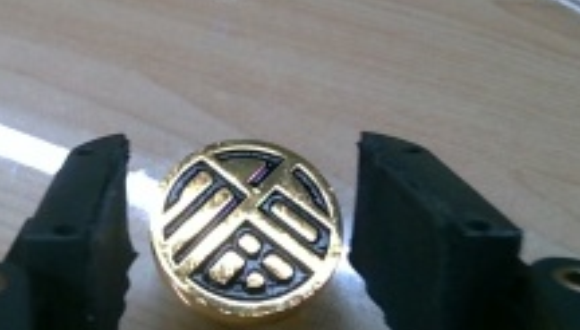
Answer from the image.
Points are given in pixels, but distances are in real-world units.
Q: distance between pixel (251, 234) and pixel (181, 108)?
Just about 6.5 cm.

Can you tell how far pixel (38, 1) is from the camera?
Estimated at 15.8 cm.

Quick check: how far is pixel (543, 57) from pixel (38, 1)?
About 14.1 cm apart.

